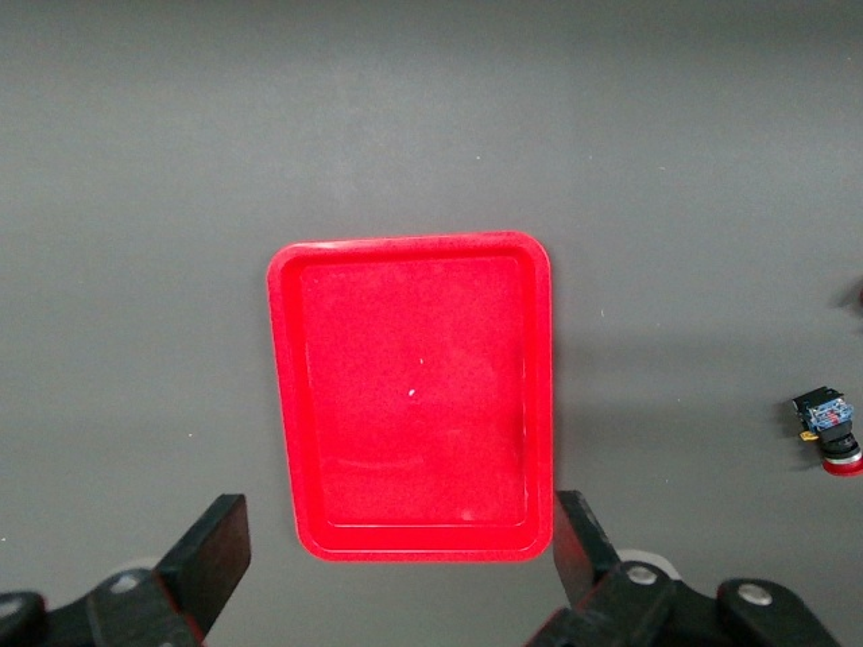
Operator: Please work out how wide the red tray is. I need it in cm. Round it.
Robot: Roughly 26 centimeters.
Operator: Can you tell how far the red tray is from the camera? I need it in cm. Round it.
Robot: Roughly 52 centimeters.
